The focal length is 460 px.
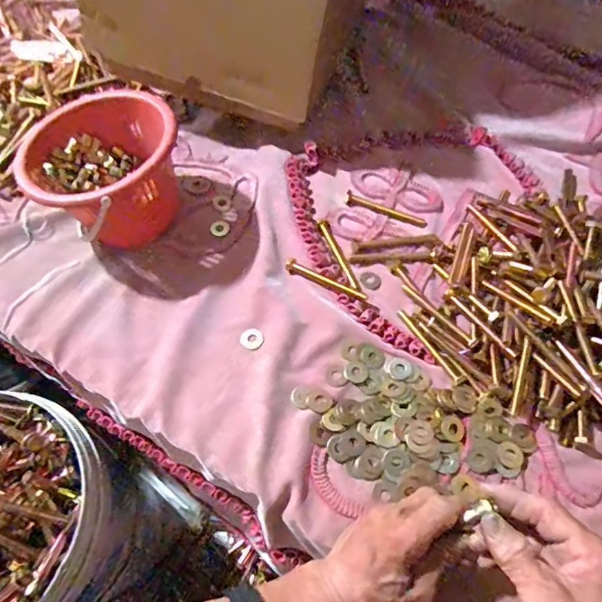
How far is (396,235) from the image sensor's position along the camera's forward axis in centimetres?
58.0

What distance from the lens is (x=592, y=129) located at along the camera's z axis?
63.3 cm

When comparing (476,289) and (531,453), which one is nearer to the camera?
(531,453)

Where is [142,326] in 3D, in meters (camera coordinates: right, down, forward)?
(-0.181, 0.030, 0.530)

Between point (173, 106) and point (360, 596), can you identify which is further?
point (173, 106)

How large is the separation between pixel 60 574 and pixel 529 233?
66.6 cm

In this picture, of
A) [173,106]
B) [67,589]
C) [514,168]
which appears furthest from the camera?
[173,106]

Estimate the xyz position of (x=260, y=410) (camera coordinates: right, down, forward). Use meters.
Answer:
(-0.042, 0.111, 0.465)

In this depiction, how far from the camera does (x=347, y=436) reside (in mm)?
453

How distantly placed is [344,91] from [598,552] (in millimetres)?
579

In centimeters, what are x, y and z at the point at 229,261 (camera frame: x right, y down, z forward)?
(-8.7, -4.7, 57.0)

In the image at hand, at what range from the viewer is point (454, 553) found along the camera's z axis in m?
0.351

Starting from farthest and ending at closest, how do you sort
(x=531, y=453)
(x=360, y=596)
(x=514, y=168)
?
(x=514, y=168)
(x=531, y=453)
(x=360, y=596)

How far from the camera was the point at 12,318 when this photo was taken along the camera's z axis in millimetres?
539

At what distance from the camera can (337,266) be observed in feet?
1.798

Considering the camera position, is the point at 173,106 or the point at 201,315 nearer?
the point at 201,315

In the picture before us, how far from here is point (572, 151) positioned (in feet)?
2.121

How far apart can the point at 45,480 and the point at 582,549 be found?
54.1cm

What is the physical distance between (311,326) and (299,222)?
0.148 metres

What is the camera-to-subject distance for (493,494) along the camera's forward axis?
13.02 inches

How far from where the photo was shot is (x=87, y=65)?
28.58 inches

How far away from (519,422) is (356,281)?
0.230m

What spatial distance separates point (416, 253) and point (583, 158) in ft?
0.938
